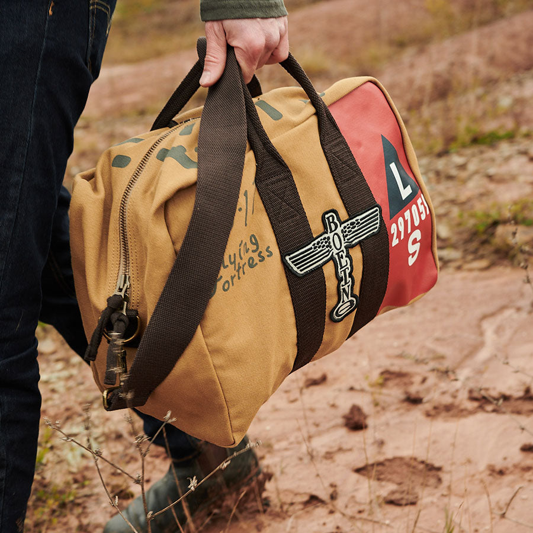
In camera coordinates, the metal zipper has a depth of 102 centimetres.
In reality, the canvas duffel bag @ x=245, y=245 is 47 centimetres wide.
From where the picture was taken, the red end panel is about 114 centimetres away.
The longest side of the red end panel is approximately 29 centimetres.
